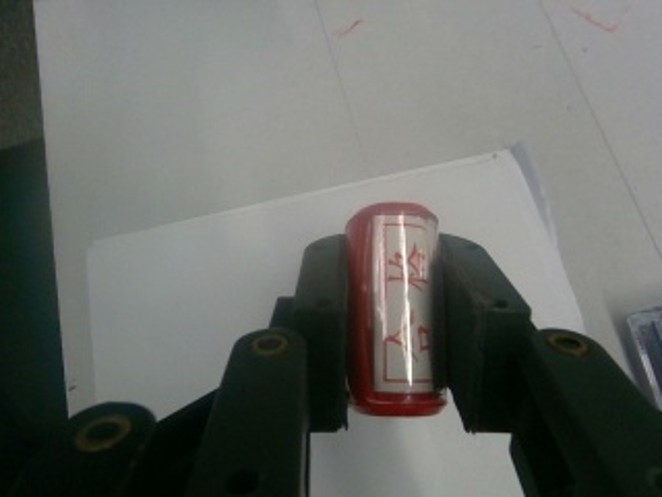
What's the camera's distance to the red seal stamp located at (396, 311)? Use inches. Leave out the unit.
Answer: 3.4
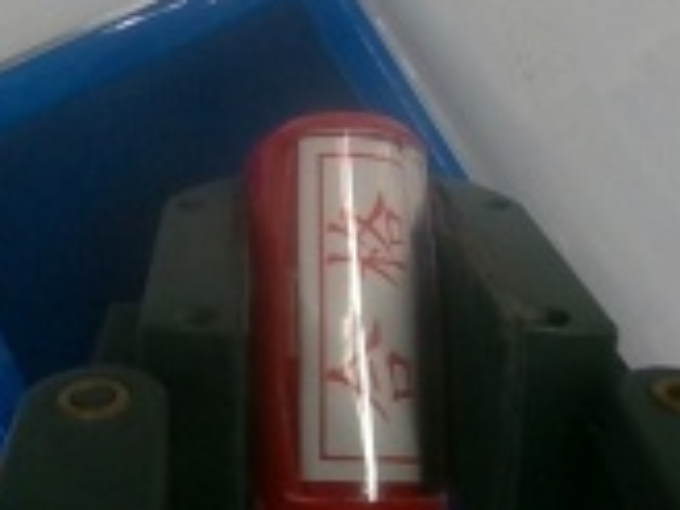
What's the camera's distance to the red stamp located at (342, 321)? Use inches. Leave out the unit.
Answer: 3.5
